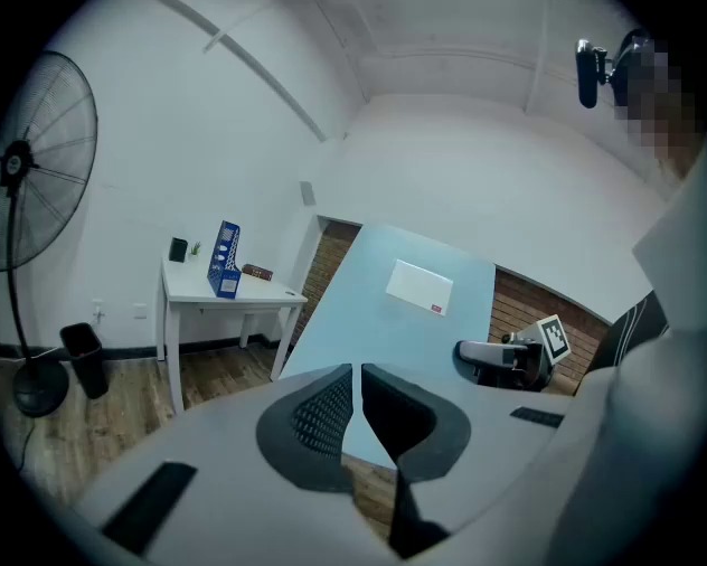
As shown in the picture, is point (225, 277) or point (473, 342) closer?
point (473, 342)

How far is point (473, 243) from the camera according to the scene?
973 millimetres

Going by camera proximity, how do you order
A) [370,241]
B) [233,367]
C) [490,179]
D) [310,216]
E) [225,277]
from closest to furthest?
[370,241], [225,277], [490,179], [233,367], [310,216]

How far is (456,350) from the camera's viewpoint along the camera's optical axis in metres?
0.18

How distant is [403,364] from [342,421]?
118mm

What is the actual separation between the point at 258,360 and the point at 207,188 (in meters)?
1.39

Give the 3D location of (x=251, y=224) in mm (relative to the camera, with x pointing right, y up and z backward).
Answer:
(-764, 440, -1113)

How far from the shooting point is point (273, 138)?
96.2 centimetres

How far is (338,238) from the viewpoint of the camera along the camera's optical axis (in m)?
1.54

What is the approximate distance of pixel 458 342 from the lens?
0.19 m

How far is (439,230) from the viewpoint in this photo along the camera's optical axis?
1.07 meters

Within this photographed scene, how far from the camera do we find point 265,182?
1082mm

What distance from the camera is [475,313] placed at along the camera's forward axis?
0.660 ft

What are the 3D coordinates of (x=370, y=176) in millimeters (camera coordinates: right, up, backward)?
(147, 907, -1288)

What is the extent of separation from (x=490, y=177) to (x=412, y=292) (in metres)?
1.42

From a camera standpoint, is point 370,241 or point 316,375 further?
point 370,241

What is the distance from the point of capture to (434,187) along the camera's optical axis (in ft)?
3.56

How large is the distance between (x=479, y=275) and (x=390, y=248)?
144 mm

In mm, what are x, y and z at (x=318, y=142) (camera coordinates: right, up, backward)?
(-326, 1303, -1283)

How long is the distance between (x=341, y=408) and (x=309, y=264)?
1.62 metres

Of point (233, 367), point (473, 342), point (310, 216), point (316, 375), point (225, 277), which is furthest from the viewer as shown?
point (310, 216)

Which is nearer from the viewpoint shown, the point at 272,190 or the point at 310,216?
the point at 272,190

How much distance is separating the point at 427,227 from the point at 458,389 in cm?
122.5
